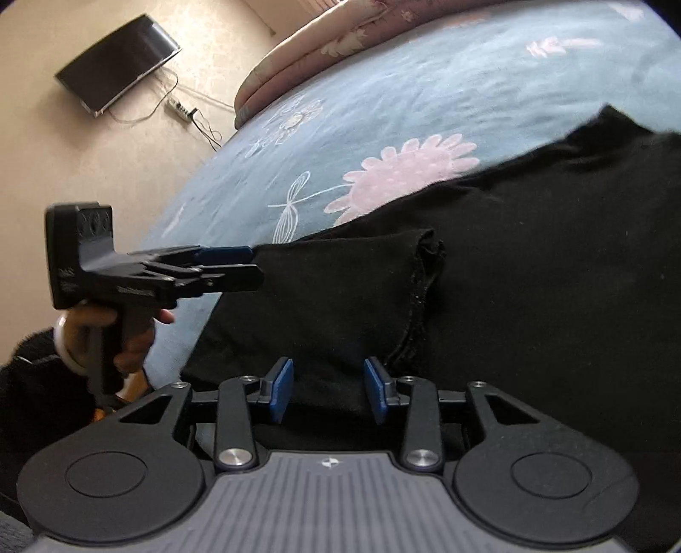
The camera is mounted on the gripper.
**Question:** Quick one: depth of the spot at (192, 134)? Reply in plain English.
**Answer:** The camera's distance to the spot at (192, 134) comes out to 1.65 m.

**Question:** Depth check: which is nearer the camera, the spot at (481, 61) or the spot at (448, 55)? Reply in plain English.
**Answer:** In this photo, of the spot at (481, 61) and the spot at (448, 55), the one closer to the camera is the spot at (481, 61).

**Question:** Range to the spot at (141, 154)? Reply in plain English.
**Answer:** The depth of the spot at (141, 154) is 1.45 m.

**Question:** How far back from the lens is the spot at (155, 123)? Reply in plain English.
**Answer:** The distance between the lens and the spot at (155, 123) is 1.47 m.

**Question:** Tell me the distance from the viewpoint to the spot at (413, 342). Reply in plain English.
**Answer:** Relative to the camera, the spot at (413, 342) sits at a depth of 0.14 m.

**Question:** How far off is the spot at (82, 154) from whoever took this picture? Reply in plain English.
**Answer:** The depth of the spot at (82, 154) is 1.20 m.

